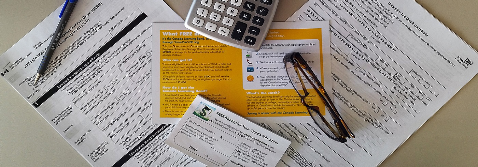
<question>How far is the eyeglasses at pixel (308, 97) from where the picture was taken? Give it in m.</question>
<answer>That's 0.376 metres.</answer>
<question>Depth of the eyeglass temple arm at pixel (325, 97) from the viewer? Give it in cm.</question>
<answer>I'd say 36.7 centimetres.</answer>
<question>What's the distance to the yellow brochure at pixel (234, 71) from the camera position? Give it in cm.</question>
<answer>37.7 centimetres from the camera.</answer>
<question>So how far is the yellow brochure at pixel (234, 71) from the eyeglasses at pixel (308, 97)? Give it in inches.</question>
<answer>roughly 3.9 inches</answer>
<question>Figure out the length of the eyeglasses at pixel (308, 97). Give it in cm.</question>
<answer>That's around 12.9 centimetres.</answer>
